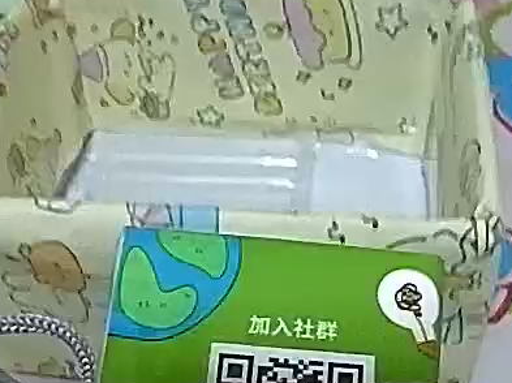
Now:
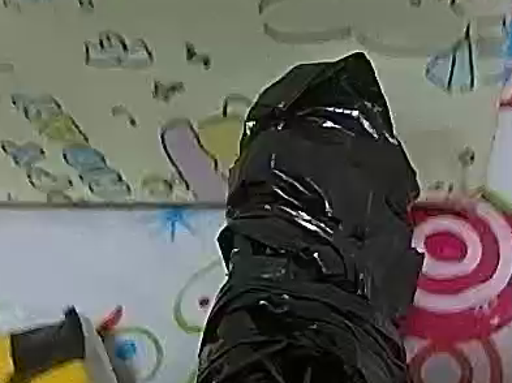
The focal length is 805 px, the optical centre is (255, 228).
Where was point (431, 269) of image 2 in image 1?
out of view
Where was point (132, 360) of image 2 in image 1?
out of view
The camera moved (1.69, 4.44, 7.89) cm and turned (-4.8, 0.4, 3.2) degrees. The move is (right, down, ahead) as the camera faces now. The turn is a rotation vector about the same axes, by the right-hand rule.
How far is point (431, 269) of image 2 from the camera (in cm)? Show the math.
Match in image 1: out of view, so can't triangulate
Estimated depth ≈ 20.7 cm
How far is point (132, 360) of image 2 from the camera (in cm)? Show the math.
Match in image 1: out of view, so can't triangulate
Estimated depth ≈ 19.8 cm
